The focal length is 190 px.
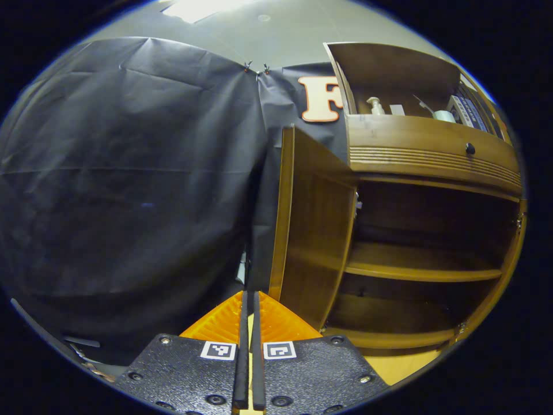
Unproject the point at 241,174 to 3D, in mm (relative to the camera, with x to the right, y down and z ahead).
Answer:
(-130, -144, 681)

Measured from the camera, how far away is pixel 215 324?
74 mm

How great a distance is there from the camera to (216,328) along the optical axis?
0.229ft

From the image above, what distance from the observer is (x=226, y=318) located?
0.08m

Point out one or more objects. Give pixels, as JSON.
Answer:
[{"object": "brown wooden double-door shoe cabinet", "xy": [431, 230]}]

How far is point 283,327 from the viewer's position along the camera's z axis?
0.248 feet

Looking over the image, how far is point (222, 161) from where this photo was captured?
0.67 meters

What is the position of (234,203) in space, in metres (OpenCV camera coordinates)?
(-0.157, -0.019, 0.683)

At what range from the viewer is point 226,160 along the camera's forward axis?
0.67m

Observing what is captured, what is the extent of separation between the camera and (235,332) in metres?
0.07

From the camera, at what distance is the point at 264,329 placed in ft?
0.24

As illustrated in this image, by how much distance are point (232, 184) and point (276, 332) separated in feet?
2.13

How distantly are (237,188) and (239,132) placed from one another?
0.884 ft

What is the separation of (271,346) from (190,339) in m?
0.03
